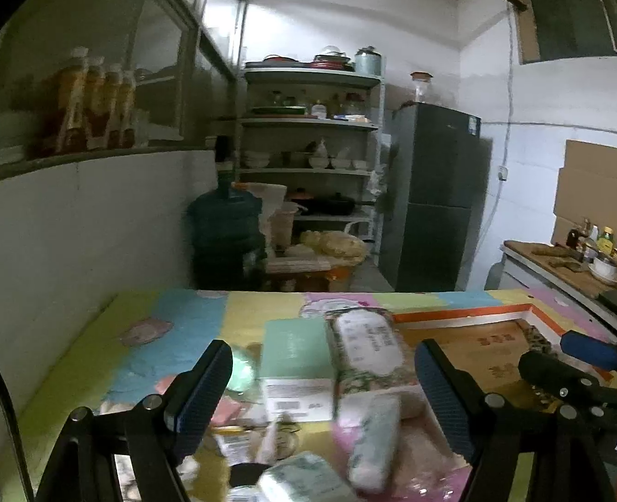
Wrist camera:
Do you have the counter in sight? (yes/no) yes
